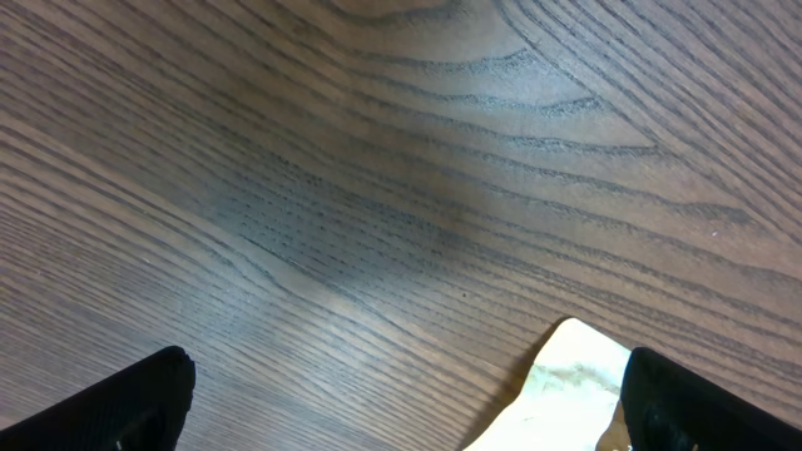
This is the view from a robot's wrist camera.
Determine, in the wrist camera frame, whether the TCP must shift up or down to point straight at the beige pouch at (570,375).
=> down
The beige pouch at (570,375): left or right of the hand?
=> right
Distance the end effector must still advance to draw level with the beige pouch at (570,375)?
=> approx. 2.8 inches
